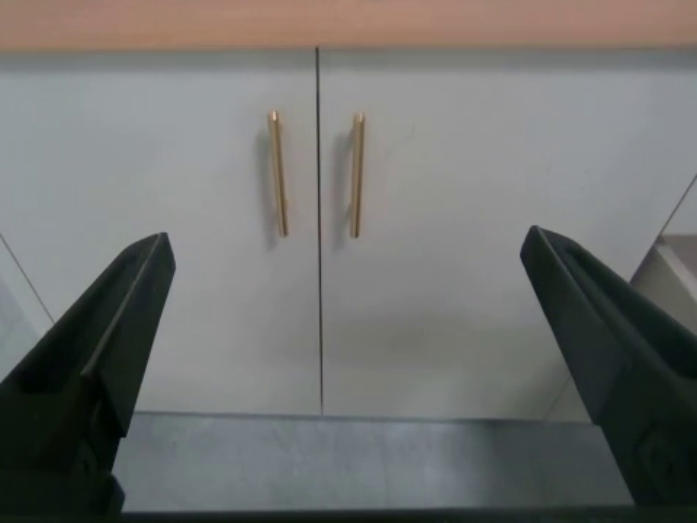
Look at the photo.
Work out how far the spot at column 55, row 244 is from the camera's viewpoint. Tell me briefly. Answer: Roughly 22.1 inches from the viewpoint.
Estimate how far the spot at column 55, row 244 lies from the spot at column 176, row 390 in the physical scene. Tell me briefly. Answer: approx 13.0 inches
Any idea how far the spot at column 301, row 23 is from the spot at column 166, row 39? Tell me briefly. Answer: It's about 4.5 inches.
How far away does the spot at column 368, row 321 sit from the point where this was shot? Tell me briefly. Answer: About 26.3 inches from the camera.
How far does the camera sit from the spot at column 188, row 480? Tell me briefly. Answer: About 33.4 inches.
